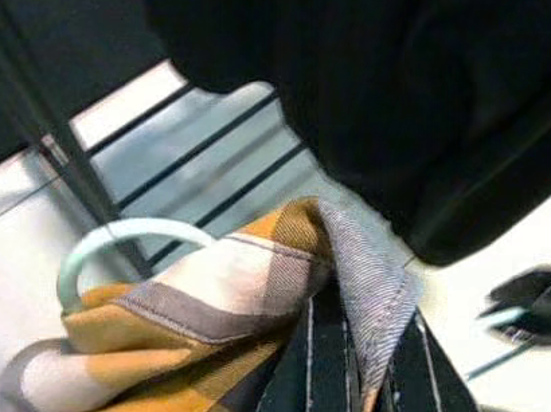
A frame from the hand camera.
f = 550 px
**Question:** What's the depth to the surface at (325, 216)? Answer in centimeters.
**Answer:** 9.7

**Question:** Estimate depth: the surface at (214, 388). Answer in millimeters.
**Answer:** 103

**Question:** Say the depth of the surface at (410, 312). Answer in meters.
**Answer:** 0.081

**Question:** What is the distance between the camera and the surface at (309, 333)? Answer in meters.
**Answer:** 0.082

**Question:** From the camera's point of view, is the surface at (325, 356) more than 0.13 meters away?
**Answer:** no

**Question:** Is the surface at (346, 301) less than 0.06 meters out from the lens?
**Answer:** no

